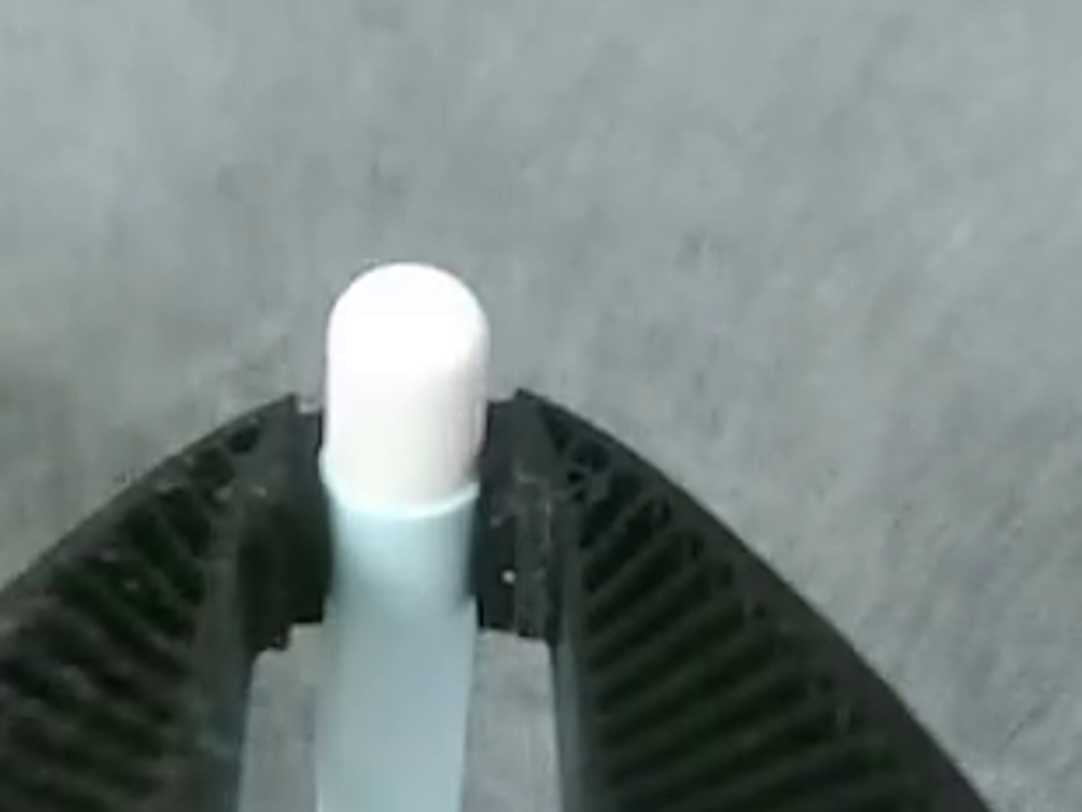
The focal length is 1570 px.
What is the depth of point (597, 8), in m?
0.326
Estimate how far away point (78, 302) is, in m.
0.298
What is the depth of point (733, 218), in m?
0.324
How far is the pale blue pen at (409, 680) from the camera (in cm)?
13.5
